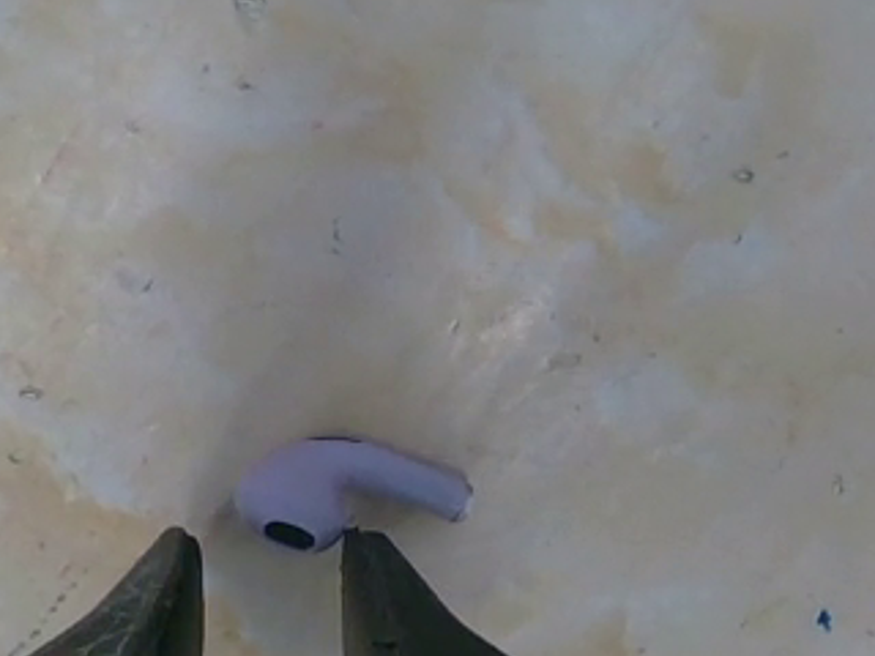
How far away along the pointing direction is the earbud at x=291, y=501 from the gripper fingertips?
0.5 cm
